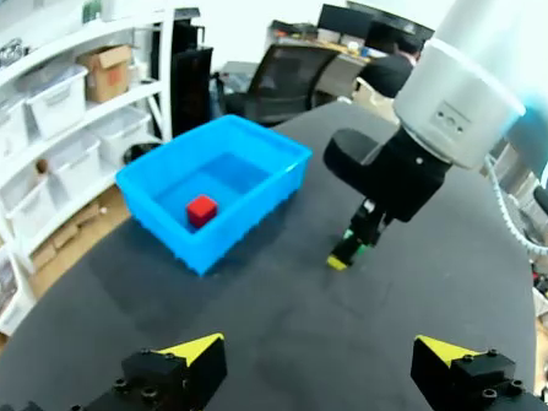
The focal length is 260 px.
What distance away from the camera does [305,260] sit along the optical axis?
0.315m

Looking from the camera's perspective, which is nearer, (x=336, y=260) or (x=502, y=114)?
(x=502, y=114)

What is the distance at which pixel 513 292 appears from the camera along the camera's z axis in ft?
1.006

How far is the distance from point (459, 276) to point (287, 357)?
304 millimetres

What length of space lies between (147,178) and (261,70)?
999 millimetres

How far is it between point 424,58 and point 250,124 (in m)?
0.298

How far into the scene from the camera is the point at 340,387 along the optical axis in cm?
20.2

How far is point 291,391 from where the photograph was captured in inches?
7.71

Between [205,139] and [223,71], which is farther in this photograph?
[223,71]

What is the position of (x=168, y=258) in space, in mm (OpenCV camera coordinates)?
(-131, 60, 295)

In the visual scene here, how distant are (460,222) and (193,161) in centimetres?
51.7

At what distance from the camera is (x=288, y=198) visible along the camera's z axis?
400 millimetres

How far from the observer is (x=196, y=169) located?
417mm

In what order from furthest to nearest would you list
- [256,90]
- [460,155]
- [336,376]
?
[256,90], [336,376], [460,155]

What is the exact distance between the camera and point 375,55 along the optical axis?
2351 millimetres

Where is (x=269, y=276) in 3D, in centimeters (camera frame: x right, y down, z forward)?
(-0.7, 8.2, 29.2)

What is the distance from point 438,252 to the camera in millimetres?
358

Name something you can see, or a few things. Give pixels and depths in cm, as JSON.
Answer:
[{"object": "red cube", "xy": [204, 209], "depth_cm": 31.7}, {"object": "blue plastic box", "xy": [223, 237], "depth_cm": 28.6}]
